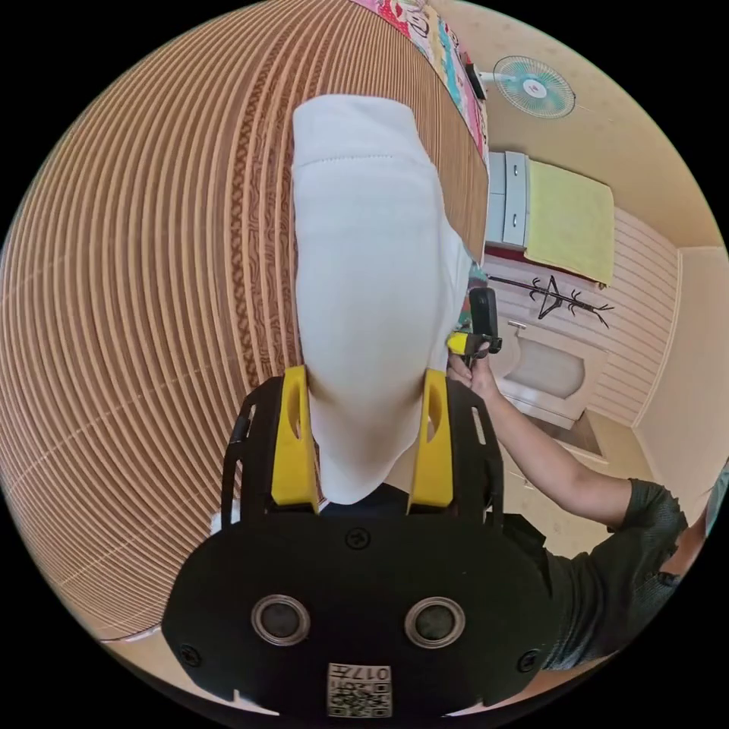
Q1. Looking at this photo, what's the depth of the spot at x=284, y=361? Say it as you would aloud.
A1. One hundred ninety-three millimetres.

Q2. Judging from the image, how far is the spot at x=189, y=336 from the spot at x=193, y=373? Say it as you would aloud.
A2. Twenty-eight millimetres.

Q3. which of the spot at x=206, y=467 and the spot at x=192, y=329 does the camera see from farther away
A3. The spot at x=206, y=467.

